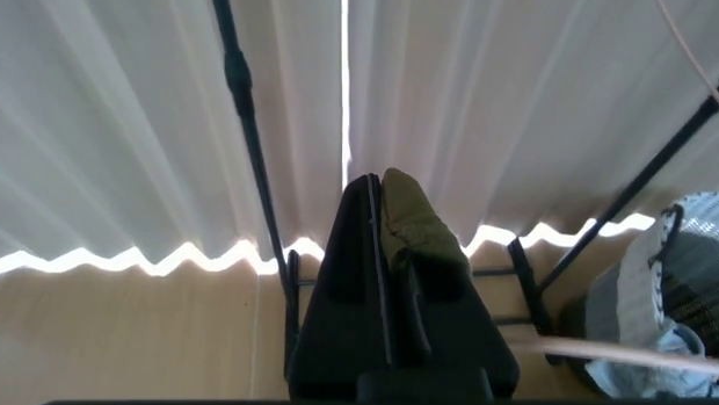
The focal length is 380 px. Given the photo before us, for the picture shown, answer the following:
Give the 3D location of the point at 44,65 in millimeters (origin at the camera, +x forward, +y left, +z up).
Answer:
(676, 574, 249)

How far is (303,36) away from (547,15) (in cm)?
43.0

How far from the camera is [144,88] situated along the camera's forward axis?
2.262 feet

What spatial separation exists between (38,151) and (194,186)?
325 millimetres

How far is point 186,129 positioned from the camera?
2.630ft

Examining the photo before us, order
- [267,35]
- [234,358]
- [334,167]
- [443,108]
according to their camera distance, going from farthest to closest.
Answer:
[234,358]
[334,167]
[443,108]
[267,35]

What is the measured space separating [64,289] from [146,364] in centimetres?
39.1

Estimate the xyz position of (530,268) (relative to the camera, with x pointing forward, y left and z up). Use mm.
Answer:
(1216, -539, -208)

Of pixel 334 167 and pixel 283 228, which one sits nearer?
pixel 334 167

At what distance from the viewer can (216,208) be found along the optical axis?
104.1 cm

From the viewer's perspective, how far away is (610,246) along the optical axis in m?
1.296

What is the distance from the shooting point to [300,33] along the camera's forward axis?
0.665 metres

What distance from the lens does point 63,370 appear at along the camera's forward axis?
3.348 feet

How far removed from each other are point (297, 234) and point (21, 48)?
762 mm

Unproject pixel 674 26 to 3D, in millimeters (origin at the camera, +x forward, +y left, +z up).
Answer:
(698, -566, 317)

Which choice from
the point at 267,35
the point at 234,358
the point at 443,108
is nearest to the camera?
the point at 267,35

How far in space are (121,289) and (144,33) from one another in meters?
0.861

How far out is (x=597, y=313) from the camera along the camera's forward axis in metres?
0.923

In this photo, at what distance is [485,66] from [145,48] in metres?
0.624

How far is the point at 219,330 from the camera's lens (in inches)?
43.10

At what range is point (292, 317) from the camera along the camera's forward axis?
1.083 m

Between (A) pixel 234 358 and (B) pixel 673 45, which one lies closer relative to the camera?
(B) pixel 673 45
